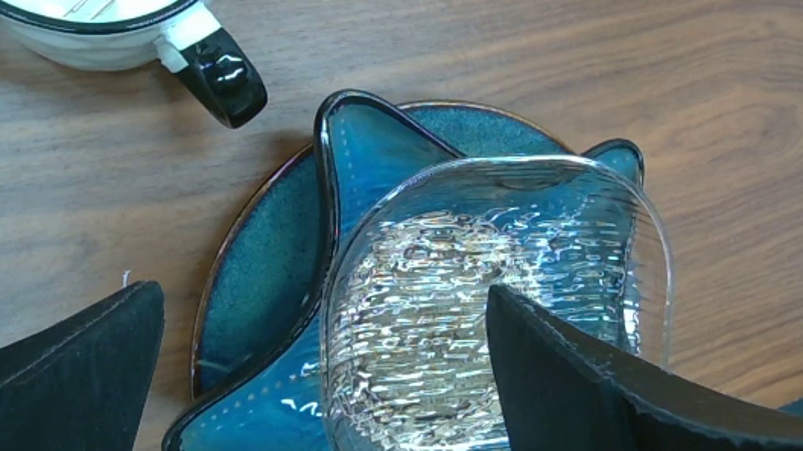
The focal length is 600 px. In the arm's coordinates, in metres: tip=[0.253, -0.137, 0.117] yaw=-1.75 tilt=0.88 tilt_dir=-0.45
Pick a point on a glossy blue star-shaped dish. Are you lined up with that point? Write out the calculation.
Glossy blue star-shaped dish: pixel (250, 444)
Where the gripper would land if lowered straight down: (265, 261)
Error right in the picture ≈ -0.008 m
Error up in the picture ≈ -0.060 m
Picture right, in the arm's axes = (cos(yaw), sin(yaw)) = (cos(-1.75), sin(-1.75)) = (-0.178, -0.984)
Picture up, in the arm's axes = (-sin(yaw), cos(yaw)) = (0.984, -0.178)
Move = error right × picture right + error up × picture up = -0.008 × (-0.178, -0.984) + (-0.060) × (0.984, -0.178) = (-0.058, 0.019) m
Target = tip + move = (0.253, -0.137) + (-0.058, 0.019) = (0.195, -0.118) m
Length of the move = √((-0.058)² + 0.019²) = 0.061 m
Lined up (within 0.02 m)? 0.061 ≥ 0.02, so no
